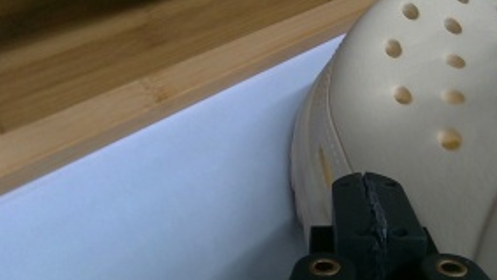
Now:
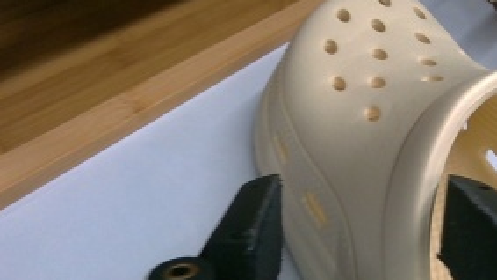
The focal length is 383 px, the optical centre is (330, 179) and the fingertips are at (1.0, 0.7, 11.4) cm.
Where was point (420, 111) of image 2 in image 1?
out of view
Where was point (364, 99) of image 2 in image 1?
[437, 118]
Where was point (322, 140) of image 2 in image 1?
[379, 167]
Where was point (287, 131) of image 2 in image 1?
[333, 149]
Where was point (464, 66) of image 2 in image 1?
out of view
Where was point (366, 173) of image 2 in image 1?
[443, 224]
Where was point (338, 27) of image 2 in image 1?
[403, 25]
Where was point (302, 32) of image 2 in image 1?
[360, 28]
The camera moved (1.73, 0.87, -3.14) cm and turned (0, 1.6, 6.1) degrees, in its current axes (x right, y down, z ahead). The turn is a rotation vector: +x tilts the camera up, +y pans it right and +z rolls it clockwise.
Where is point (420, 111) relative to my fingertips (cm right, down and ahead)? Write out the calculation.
Match in image 1: out of view, so can't triangulate
Estimated depth ≈ 11.9 cm
Right of the camera = (x - centre x) × depth / focal length = (420 - 330) × 11.9 / 383 = 2.8 cm
Down from the camera = (y - centre y) × depth / focal length = (111 - 179) × 11.9 / 383 = -2.1 cm
Offset = (right, down, depth) - fingertips = (2.8, -2.1, 11.9) - (1.0, 0.7, 11.4) = (1.8, -2.8, 0.5) cm
Between the fingers? no
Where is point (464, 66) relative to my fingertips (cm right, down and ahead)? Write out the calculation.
Match in image 1: out of view, so can't triangulate
Estimated depth ≈ 15.6 cm
Right of the camera = (x - centre x) × depth / focal length = (464 - 330) × 15.6 / 383 = 5.5 cm
Down from the camera = (y - centre y) × depth / focal length = (66 - 179) × 15.6 / 383 = -4.6 cm
Offset = (right, down, depth) - fingertips = (5.5, -4.6, 15.6) - (1.0, 0.7, 11.4) = (4.5, -5.3, 4.2) cm
Between the fingers? no
